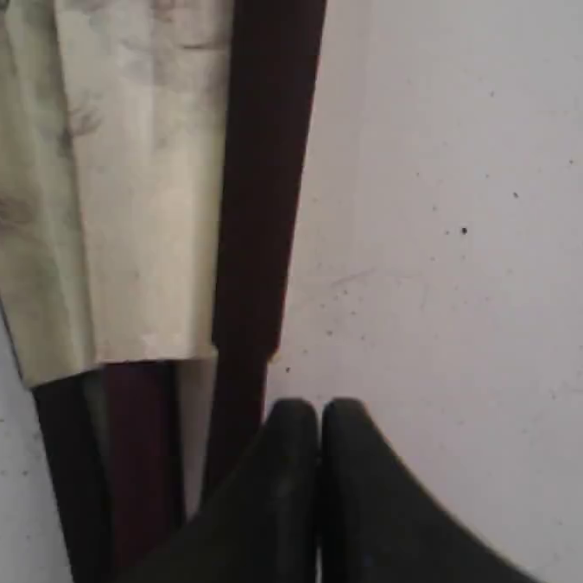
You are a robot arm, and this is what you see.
offset from gripper axis to the fan near column 117, row 217 - Left by 1.4 in / up by 1.1 in.
range to the fan near column 117, row 217 - 5.7 in.
